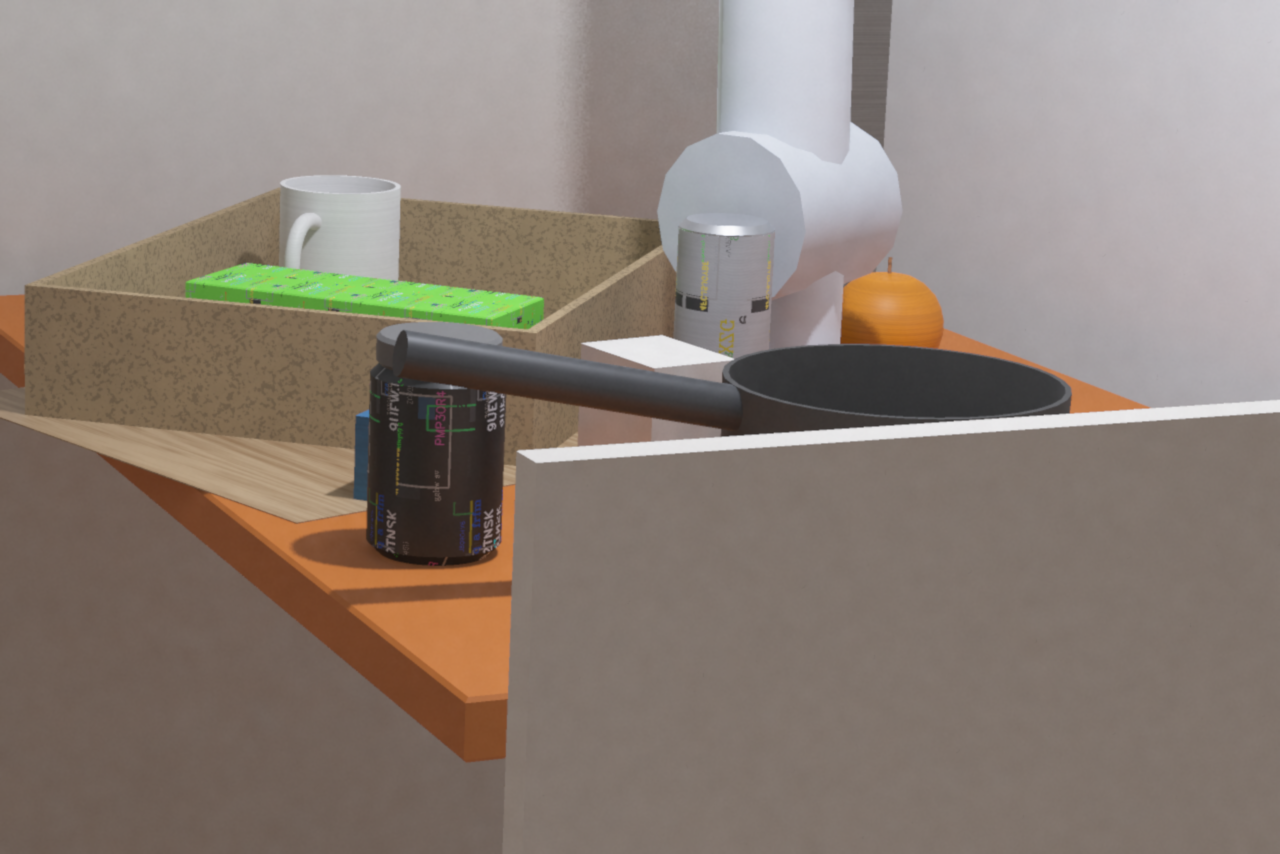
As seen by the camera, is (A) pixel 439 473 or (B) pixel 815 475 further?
(A) pixel 439 473

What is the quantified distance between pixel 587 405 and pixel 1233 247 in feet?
2.231

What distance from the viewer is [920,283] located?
6.538 ft

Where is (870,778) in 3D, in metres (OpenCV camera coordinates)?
(0.096, 0.147, 1.329)

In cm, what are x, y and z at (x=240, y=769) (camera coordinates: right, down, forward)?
(-29.5, 25.3, 235.1)

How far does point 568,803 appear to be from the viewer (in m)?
1.269

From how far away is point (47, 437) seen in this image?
223.1 centimetres

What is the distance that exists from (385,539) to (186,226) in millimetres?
523

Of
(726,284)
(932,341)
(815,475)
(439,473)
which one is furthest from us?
(932,341)

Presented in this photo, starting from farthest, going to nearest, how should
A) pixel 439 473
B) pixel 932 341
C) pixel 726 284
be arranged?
pixel 932 341
pixel 726 284
pixel 439 473

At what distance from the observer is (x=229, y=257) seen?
2.073m

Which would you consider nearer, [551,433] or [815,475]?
[815,475]

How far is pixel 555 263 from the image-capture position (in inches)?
83.54

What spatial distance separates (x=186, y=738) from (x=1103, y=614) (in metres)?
1.112

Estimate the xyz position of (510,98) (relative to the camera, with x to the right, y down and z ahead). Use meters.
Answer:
(-0.095, -0.240, 2.323)

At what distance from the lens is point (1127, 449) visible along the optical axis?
1347 mm

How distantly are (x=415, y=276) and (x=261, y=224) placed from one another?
10.9 centimetres

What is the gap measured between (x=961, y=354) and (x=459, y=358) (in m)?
0.293

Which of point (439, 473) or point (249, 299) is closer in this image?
point (439, 473)

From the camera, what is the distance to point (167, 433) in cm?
177.7

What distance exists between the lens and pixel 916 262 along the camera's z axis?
2.393 m

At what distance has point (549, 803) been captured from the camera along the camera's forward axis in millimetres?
1266

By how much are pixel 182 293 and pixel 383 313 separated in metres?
0.239
